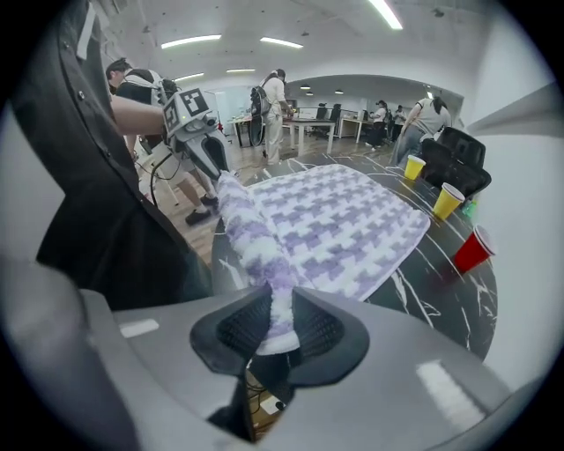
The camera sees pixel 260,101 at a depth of 56.9 inches.
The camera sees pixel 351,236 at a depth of 8.5 inches.
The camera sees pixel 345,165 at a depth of 18.0 inches.
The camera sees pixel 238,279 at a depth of 7.1 inches.
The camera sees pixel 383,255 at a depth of 7.2 inches.
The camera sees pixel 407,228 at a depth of 8.4 inches.
